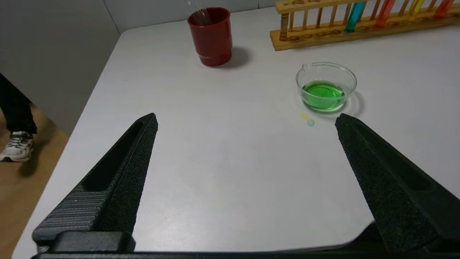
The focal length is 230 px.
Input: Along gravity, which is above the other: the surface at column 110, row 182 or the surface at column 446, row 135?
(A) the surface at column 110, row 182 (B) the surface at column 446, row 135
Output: (A)
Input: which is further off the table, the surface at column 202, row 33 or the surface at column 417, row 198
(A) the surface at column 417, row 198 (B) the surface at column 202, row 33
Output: (A)
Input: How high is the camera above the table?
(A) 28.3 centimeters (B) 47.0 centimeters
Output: (A)
